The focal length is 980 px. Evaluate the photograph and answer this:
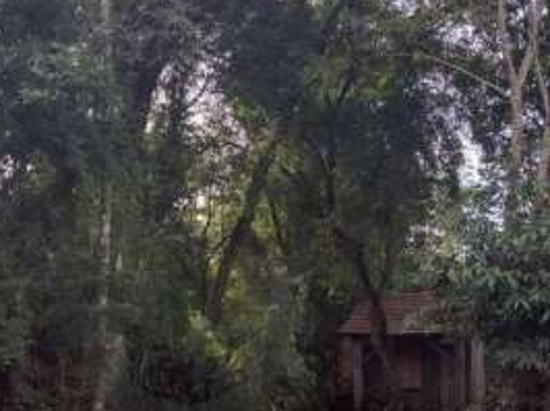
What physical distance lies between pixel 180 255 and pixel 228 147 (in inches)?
145

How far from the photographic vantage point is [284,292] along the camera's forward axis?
46.7ft

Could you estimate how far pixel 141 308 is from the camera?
1248cm

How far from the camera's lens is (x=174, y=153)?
16647 mm

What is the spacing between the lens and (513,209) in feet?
34.2

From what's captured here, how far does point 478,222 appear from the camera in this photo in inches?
399

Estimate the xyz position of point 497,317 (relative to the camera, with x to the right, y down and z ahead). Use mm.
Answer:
(2150, 1103, 9812)

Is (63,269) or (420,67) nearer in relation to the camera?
(63,269)

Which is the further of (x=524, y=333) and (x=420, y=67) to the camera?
(x=420, y=67)

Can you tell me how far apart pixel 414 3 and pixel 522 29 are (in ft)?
7.13

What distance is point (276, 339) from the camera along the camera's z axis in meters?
13.9

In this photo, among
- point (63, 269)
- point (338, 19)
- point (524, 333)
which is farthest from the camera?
point (338, 19)

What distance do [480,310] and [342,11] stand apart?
870 centimetres

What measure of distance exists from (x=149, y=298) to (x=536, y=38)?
18.7ft

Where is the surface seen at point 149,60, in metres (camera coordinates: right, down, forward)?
(-1.83, -2.09, 14.42)

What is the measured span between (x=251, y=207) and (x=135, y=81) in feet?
15.6

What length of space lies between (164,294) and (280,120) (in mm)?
5264

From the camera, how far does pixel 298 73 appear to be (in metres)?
16.9

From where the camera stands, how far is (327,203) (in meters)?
19.8

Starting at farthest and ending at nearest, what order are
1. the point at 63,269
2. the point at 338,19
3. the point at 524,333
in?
the point at 338,19, the point at 63,269, the point at 524,333

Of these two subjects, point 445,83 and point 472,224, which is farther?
point 445,83

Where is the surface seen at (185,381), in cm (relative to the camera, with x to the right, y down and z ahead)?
(-137, 270, 1484)

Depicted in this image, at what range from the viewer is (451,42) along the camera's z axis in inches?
665
